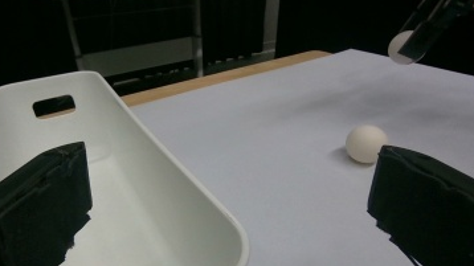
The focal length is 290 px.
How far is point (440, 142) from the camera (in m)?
0.341
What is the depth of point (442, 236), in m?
0.065
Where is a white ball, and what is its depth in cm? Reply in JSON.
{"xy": [367, 138], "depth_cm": 29.2}
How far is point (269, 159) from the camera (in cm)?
32.5
